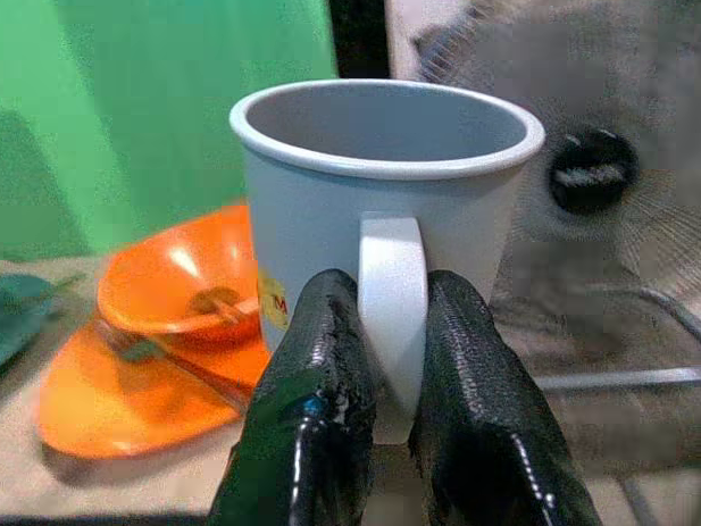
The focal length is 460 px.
Estimate depth: the spot at (x=236, y=64). No need to be exact.

42 centimeters

Relative to the camera, is the spot at (x=422, y=335) nearer than the spot at (x=280, y=287)?

Yep

From where the camera sits, does the mug near (x=376, y=203) lie nearer than the spot at (x=510, y=369)?

Nope

How far is the spot at (x=417, y=353) from where the picture was taken? No need to be exact.

8 centimeters

Measure how far the mug near (x=376, y=203) and the spot at (x=422, y=335) are from each other. No need to be exact.

3 centimeters

Tell me the distance from the camera to the spot at (x=189, y=415). No need to be exact.

29 centimeters

Camera distance of the spot at (x=410, y=239)? No need to be exact.

9 centimeters

